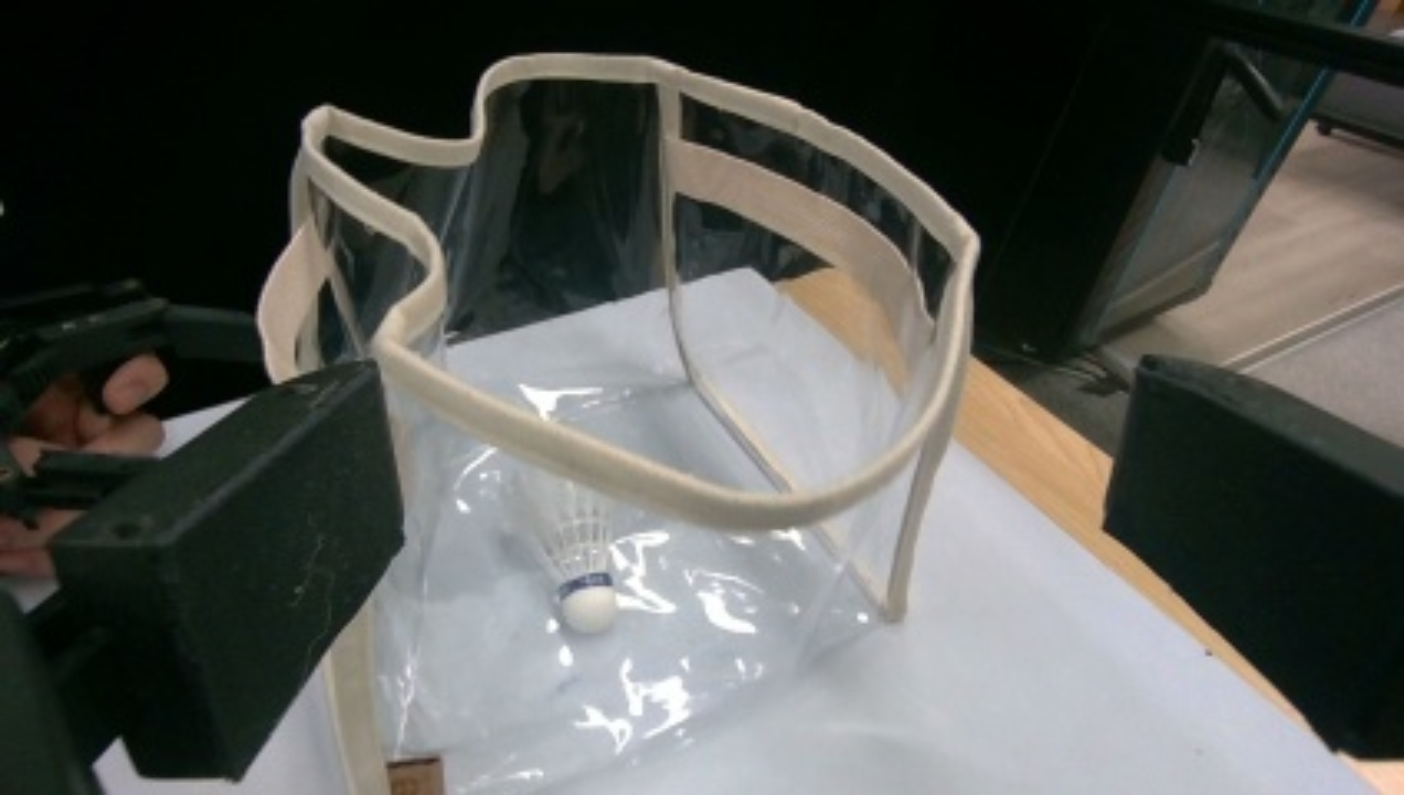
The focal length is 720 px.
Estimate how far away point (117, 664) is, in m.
0.056
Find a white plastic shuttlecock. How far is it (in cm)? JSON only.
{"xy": [567, 515], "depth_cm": 39.5}
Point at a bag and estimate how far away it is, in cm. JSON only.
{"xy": [647, 279], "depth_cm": 42.2}
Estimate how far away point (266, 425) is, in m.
0.070
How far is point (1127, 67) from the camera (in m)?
1.168
